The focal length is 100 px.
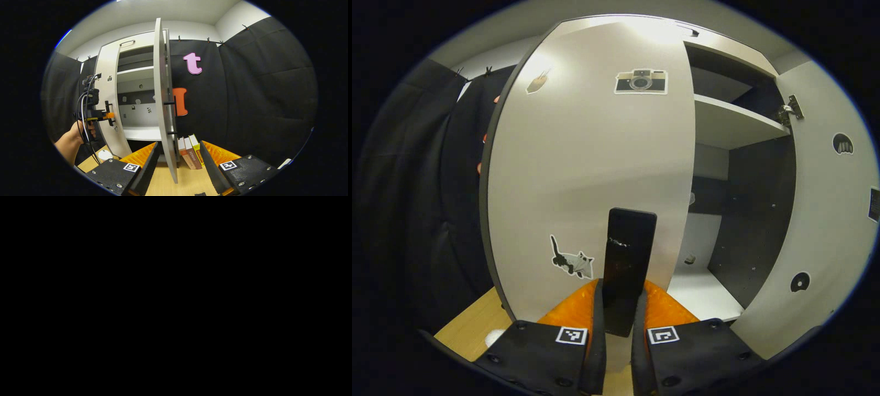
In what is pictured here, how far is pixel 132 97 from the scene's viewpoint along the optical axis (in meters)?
0.80

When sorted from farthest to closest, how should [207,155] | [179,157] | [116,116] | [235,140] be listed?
1. [235,140]
2. [179,157]
3. [116,116]
4. [207,155]

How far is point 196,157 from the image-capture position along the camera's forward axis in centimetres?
49.7

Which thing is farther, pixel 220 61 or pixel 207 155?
pixel 220 61

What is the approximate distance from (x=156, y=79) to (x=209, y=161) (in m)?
0.21

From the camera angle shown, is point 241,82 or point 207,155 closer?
point 207,155

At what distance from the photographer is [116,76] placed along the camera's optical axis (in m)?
0.38

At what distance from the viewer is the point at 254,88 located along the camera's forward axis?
56.3 cm

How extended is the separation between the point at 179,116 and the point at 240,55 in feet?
3.14

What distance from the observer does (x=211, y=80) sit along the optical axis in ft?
3.02

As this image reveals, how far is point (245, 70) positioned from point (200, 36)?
1015 millimetres

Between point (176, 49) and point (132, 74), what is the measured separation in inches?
26.08

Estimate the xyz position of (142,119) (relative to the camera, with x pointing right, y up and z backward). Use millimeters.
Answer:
(-290, -224, -808)

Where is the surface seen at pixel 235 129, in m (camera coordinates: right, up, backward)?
(0.636, -0.364, -0.760)

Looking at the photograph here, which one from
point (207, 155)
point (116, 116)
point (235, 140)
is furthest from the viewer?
point (235, 140)

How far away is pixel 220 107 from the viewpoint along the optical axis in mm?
895

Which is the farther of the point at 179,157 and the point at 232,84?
the point at 232,84

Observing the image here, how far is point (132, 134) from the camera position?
0.59 m

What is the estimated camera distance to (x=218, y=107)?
0.90 meters

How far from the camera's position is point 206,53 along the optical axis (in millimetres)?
935

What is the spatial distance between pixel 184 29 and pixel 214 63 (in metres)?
0.91

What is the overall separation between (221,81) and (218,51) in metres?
0.43

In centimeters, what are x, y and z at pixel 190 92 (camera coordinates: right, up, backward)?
(16.5, 6.7, -93.4)
